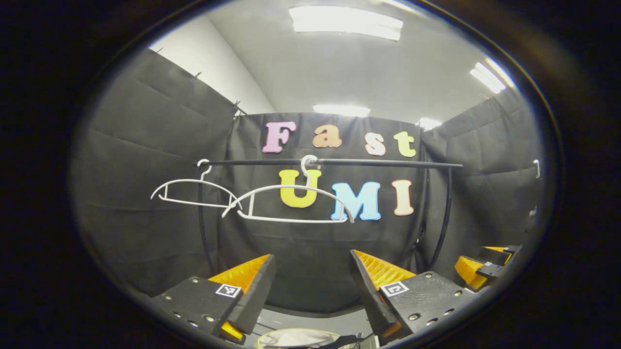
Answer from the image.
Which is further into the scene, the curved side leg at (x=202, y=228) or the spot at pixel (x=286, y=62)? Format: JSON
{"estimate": "spot at pixel (x=286, y=62)"}
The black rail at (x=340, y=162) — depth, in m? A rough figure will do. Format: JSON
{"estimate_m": 0.4}
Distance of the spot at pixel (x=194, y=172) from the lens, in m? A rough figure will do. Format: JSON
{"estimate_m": 1.0}
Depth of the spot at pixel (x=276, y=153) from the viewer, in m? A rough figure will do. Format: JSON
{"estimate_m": 1.3}
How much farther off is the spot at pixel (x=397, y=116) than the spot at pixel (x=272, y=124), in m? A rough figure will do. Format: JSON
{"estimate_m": 1.5}
